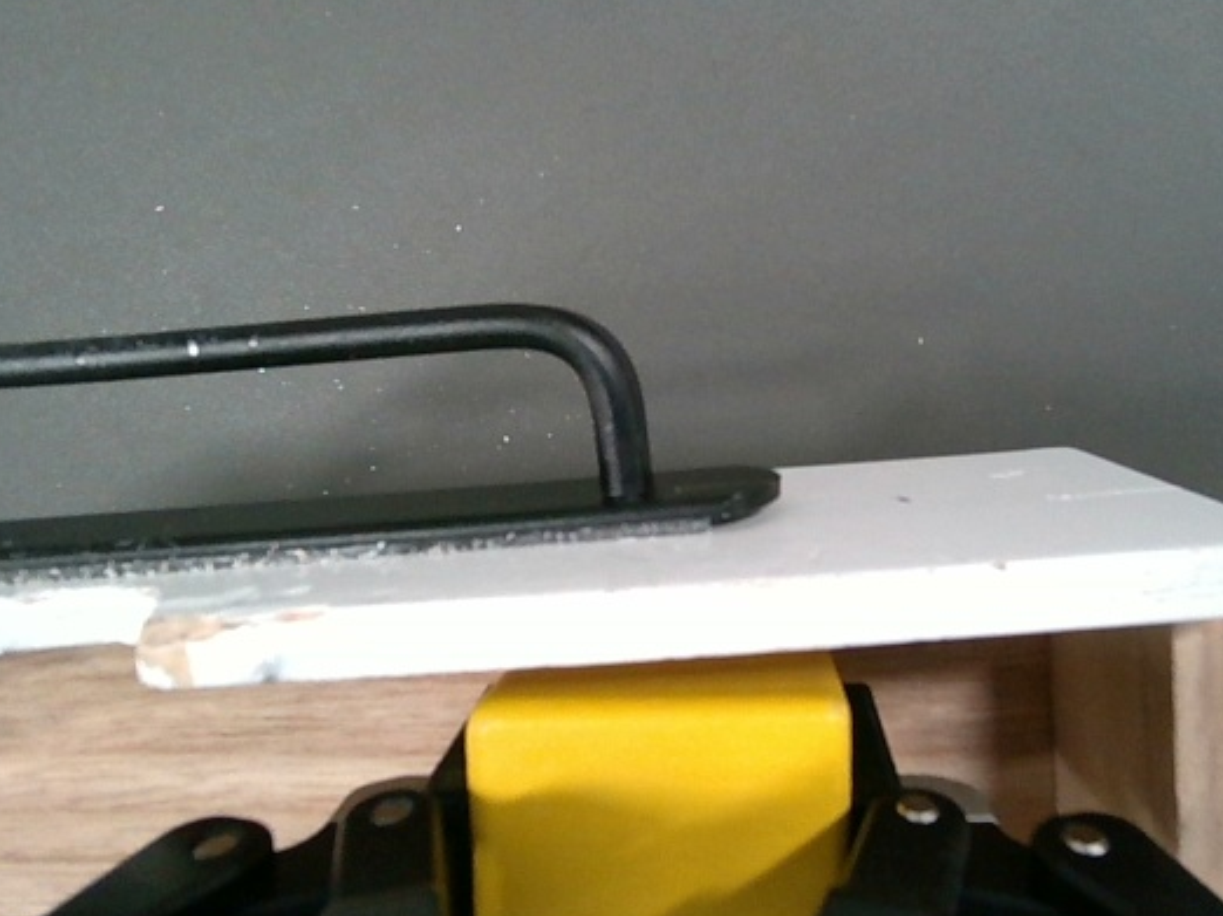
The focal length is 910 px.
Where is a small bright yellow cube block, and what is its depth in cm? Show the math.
Location: (661, 804)
Edge pixels: (474, 831), (844, 815)
Size in pixels = √((844 − 474)² + (831 − 815)²) = 370 px
Actual size ≈ 4.8 cm
Distance = focal length × actual size / size in pixels = 910 × 4.8 / 370 = 11.8 cm
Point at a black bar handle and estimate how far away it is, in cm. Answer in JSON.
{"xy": [554, 331], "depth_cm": 14.3}
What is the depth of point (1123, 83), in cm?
28.4
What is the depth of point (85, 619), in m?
0.119
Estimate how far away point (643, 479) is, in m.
0.149
